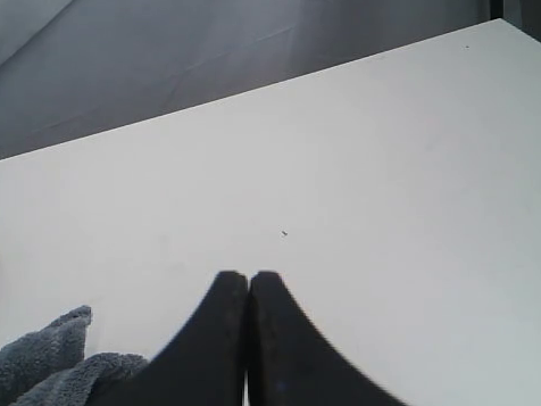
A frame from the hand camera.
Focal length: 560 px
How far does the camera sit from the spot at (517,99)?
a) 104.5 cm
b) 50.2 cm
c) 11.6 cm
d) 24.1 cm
b)
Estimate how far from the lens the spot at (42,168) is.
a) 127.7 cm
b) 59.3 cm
b)
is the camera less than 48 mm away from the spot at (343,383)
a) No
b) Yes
a)
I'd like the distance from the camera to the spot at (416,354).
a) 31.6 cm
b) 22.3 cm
a)
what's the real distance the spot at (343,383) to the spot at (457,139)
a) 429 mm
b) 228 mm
a)
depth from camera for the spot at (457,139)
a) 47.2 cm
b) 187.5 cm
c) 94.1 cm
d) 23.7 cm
a)
